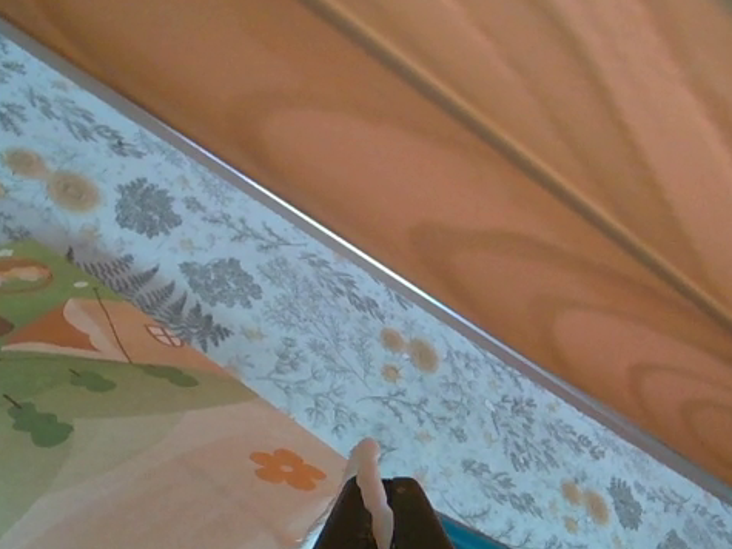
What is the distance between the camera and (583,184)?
58.6 cm

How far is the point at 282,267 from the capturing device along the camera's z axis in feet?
1.880

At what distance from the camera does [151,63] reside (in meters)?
0.574

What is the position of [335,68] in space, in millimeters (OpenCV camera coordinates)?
(-28, -185, 547)

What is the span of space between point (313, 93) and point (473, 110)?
0.489 feet

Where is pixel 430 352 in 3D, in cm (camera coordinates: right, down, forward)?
(6.8, 8.2, 63.0)

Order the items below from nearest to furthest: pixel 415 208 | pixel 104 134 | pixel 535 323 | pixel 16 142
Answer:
pixel 16 142 → pixel 104 134 → pixel 415 208 → pixel 535 323

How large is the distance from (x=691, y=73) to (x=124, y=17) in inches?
19.39

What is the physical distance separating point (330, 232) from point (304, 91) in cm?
15.5

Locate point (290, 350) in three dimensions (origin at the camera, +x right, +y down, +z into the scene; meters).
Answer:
(-0.066, 0.067, 0.526)

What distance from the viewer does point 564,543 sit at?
589mm

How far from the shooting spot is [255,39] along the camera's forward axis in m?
0.541

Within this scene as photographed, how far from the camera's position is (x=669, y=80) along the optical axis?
1.655ft

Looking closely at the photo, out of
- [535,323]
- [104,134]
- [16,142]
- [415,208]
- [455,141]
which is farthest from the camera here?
[535,323]

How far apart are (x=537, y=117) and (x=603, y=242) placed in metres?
0.164

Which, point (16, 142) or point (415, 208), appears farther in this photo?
point (415, 208)

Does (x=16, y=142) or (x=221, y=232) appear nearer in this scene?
(x=16, y=142)

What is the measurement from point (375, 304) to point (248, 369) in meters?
0.174

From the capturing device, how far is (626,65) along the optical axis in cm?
50.2

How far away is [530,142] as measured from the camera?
1.854ft

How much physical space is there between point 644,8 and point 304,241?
357mm

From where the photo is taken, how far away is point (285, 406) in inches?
19.33
